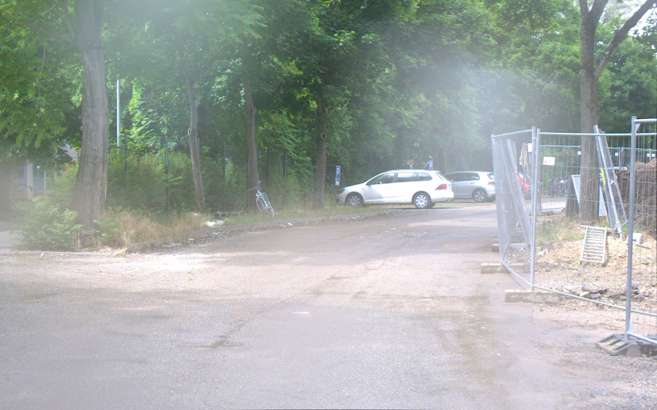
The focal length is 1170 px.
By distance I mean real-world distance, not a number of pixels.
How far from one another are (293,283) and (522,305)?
382 cm

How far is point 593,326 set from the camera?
11.5 metres

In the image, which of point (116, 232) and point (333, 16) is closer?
point (116, 232)

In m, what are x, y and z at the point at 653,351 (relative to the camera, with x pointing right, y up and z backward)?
(2.74, -1.26, -9.80)

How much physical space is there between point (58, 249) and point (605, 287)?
380 inches

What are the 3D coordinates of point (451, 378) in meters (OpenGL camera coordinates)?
(0.95, -1.34, -8.88)

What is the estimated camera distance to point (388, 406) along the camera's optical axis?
304 inches

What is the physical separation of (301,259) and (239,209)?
13536mm

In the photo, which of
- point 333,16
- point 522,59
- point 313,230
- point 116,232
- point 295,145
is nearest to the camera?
point 116,232

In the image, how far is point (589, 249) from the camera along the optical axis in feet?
63.7

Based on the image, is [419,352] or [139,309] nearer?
[419,352]

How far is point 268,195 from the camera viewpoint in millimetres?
30959

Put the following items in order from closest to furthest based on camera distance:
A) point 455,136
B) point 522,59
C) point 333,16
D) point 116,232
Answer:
1. point 116,232
2. point 333,16
3. point 455,136
4. point 522,59

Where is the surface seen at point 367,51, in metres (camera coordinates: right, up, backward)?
(1.23, 4.48, -35.22)

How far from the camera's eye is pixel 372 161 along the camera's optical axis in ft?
169

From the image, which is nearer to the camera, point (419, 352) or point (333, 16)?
point (419, 352)

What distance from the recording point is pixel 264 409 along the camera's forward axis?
7.56 metres

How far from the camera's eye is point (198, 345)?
10540mm

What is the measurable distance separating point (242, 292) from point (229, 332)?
343cm

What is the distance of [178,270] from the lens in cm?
1749

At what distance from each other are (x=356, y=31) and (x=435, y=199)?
1415 centimetres

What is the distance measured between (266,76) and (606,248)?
13304mm

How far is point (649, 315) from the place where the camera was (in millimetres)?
11992
